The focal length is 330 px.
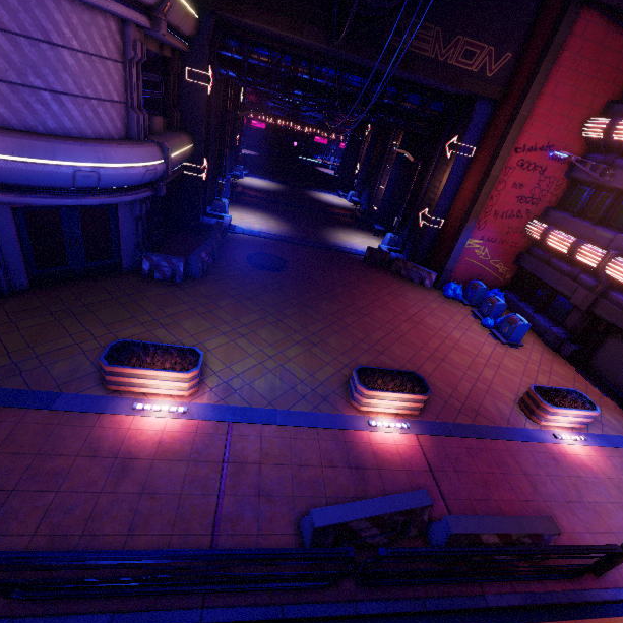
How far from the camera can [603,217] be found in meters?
14.4

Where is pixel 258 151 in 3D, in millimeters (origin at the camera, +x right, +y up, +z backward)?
(-8466, 25619, -52144)

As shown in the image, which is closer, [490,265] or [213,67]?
[213,67]

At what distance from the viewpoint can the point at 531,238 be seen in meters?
17.5

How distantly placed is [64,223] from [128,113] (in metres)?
3.99

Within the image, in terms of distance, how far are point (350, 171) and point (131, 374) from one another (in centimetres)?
3983

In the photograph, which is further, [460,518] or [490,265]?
[490,265]

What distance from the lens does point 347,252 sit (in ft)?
65.9

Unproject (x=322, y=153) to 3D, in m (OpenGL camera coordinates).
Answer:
(2.16, 30.34, -62.49)

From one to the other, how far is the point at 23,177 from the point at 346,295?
1155cm

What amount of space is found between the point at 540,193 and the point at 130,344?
19.1 metres

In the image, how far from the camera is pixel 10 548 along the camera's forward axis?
5.09 meters

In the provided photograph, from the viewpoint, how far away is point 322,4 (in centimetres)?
1310

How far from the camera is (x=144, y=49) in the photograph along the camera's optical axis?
9906mm

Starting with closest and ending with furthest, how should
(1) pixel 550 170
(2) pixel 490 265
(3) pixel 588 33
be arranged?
(3) pixel 588 33 → (1) pixel 550 170 → (2) pixel 490 265

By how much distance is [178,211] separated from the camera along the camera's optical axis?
17.1 meters

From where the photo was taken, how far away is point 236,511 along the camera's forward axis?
6.25 m

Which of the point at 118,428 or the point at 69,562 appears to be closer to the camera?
the point at 69,562

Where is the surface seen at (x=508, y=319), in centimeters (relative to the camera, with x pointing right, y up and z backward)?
(902, -36, -1483)

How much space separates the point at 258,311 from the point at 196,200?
8289 millimetres

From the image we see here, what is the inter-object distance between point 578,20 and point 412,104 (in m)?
7.60

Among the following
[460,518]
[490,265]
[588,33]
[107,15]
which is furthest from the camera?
[490,265]

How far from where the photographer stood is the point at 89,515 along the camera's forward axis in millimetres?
5675
